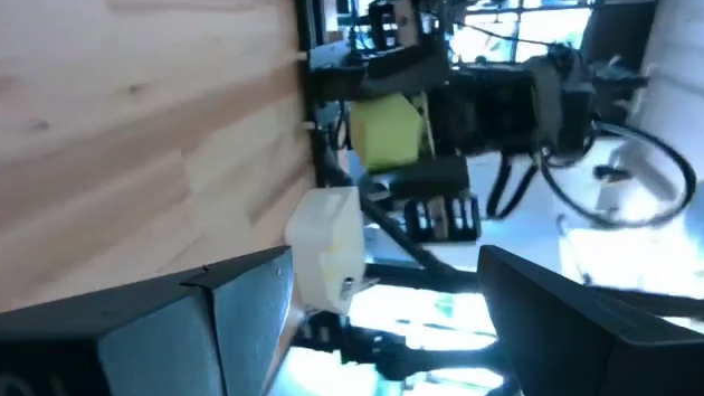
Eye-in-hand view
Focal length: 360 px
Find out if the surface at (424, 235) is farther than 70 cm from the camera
no

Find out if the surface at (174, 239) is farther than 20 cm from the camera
yes

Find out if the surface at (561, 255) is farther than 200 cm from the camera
yes

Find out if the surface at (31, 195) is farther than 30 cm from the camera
no

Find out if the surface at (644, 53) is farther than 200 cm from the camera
yes

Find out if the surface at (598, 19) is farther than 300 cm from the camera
yes

